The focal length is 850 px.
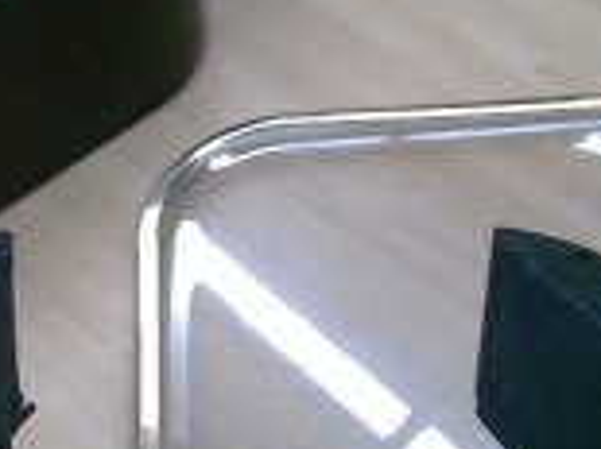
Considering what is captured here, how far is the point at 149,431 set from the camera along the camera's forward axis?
178 millimetres

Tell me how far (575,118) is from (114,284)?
131mm

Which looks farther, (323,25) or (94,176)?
(323,25)

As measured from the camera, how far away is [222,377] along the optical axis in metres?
0.19

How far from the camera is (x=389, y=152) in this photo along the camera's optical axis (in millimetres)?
229

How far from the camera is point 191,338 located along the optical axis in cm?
19.3

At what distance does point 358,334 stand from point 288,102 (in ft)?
0.25

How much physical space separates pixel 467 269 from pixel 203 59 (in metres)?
0.10

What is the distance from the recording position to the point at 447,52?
25.5 centimetres

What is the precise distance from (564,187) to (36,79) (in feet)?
0.44

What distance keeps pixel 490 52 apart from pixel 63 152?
0.416ft

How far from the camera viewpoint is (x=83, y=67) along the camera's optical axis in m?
0.21

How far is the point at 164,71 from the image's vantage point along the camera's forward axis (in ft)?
0.76

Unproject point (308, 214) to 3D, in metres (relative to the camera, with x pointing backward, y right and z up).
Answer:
(-0.216, 0.001, 0.002)

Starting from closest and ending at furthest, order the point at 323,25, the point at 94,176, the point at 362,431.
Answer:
1. the point at 362,431
2. the point at 94,176
3. the point at 323,25

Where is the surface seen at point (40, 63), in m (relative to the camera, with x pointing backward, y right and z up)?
(-0.195, -0.062, 0.038)

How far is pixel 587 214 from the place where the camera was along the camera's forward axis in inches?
8.60

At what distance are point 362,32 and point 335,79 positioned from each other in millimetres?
23

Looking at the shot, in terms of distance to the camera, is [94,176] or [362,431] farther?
[94,176]

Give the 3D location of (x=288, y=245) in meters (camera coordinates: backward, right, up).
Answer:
(-0.209, -0.004, -0.005)

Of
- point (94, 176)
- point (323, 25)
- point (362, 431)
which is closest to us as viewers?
point (362, 431)

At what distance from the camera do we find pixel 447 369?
0.19 meters
